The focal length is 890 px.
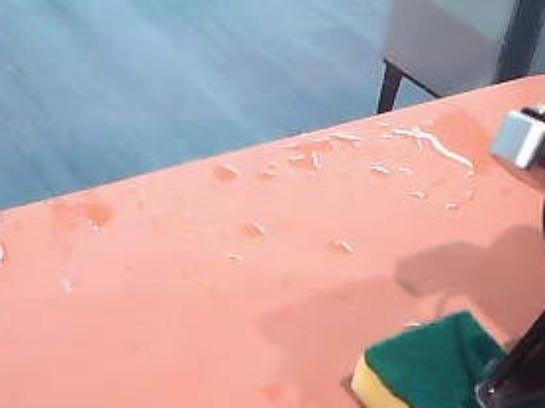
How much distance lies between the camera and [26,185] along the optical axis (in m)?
1.739

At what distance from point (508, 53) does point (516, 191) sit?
31.1cm

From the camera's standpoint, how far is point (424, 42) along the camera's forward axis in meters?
1.810

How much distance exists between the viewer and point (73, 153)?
6.041ft

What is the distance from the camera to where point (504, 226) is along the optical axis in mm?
573

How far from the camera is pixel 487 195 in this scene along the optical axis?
0.599 metres

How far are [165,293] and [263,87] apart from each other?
5.683 ft

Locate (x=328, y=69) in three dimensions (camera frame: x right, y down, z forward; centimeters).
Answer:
(14.7, -35.2, 230.8)

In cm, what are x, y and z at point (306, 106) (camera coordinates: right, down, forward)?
(8.3, -23.4, 213.2)

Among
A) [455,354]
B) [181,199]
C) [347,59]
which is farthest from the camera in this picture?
[347,59]

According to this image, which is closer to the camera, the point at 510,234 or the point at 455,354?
the point at 455,354

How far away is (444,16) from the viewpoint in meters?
1.731

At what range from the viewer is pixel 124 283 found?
19.04 inches

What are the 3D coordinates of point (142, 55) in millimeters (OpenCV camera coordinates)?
(-332, -376, 2237)

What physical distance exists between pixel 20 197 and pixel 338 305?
1.315 meters

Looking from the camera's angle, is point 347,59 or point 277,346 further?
point 347,59

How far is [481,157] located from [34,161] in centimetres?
132.9

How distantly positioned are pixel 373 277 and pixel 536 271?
0.103 meters

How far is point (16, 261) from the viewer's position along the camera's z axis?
48.5 cm

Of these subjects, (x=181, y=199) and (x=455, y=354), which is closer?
(x=455, y=354)

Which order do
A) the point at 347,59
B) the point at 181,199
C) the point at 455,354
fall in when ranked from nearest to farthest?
the point at 455,354 → the point at 181,199 → the point at 347,59

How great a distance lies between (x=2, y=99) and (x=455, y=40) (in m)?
1.003

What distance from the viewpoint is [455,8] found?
1.689 meters
